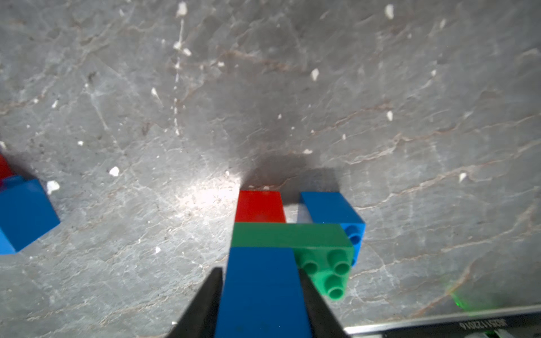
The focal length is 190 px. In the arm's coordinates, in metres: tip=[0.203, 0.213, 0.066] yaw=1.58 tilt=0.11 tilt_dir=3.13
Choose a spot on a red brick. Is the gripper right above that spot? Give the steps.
Red brick: pixel (259, 206)
Going straight down, the gripper lands at: (261, 208)
Gap right in the image ≈ -0.002 m
Gap up in the image ≈ 0.015 m
Image right, in the arm's axes = (cos(yaw), sin(yaw)) = (cos(1.58), sin(1.58)) = (-0.009, 1.000)
Image up, in the arm's axes = (-sin(yaw), cos(yaw)) = (-1.000, -0.009)
Move = gap right × image right + gap up × image up = -0.002 × (-0.009, 1.000) + 0.015 × (-1.000, -0.009) = (-0.015, -0.002) m
Goal = tip + move = (0.203, 0.213) + (-0.015, -0.002) = (0.188, 0.211) m
Distance to move = √((-0.015)² + (-0.002)²) = 0.015 m
Lined up (within 0.02 m)? 0.015 < 0.02, so yes
